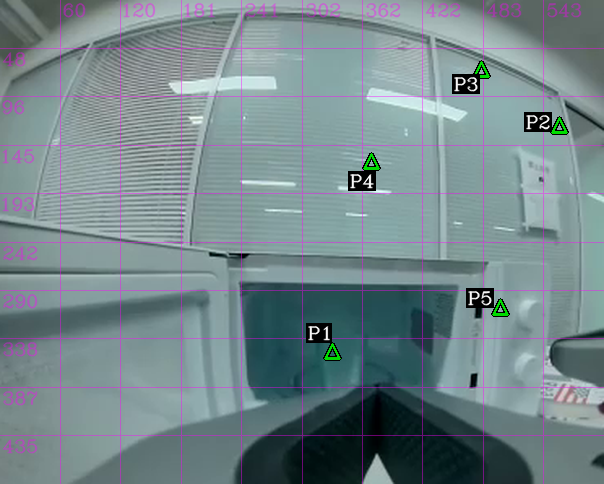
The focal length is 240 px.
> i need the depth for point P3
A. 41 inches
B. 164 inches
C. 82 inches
A
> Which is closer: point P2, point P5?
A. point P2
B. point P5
B
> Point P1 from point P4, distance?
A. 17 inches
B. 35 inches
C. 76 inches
B
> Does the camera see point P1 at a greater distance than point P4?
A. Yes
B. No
B
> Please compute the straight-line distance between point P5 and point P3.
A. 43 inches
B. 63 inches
B
